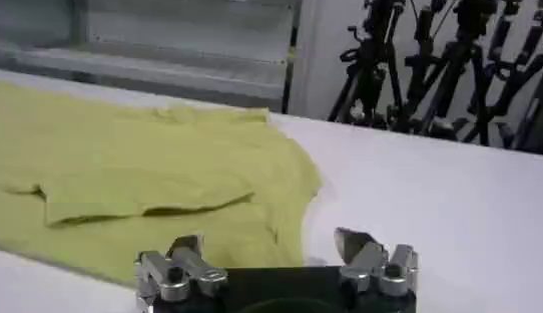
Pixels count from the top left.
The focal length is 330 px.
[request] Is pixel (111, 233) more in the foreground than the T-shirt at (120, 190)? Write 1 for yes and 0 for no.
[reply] 1
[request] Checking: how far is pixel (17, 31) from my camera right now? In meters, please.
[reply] 1.084 meters.
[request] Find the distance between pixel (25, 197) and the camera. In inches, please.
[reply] 11.4 inches.
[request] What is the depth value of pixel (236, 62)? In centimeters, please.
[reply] 127.0 centimeters.
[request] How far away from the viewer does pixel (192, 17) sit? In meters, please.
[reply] 1.278 meters.
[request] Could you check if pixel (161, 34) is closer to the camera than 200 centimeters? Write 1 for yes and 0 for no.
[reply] 1
